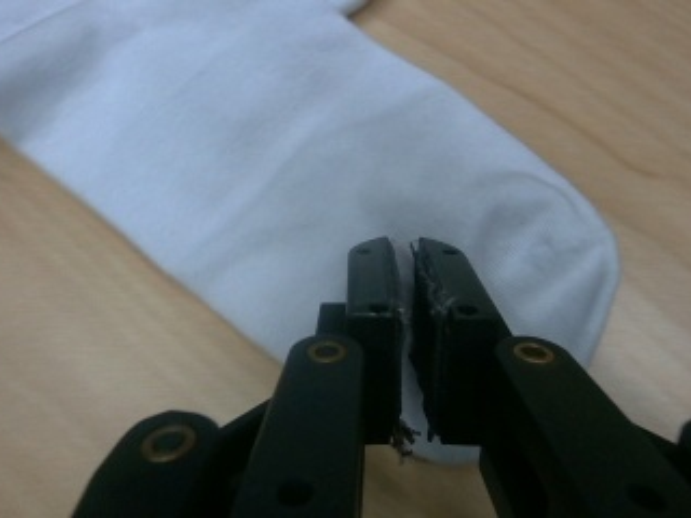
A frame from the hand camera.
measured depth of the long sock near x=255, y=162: 11 centimetres
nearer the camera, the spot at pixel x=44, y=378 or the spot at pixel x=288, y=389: The spot at pixel x=288, y=389
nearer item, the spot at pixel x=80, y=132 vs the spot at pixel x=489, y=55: The spot at pixel x=80, y=132
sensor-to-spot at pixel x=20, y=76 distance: 12 centimetres
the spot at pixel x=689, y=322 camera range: 12 centimetres
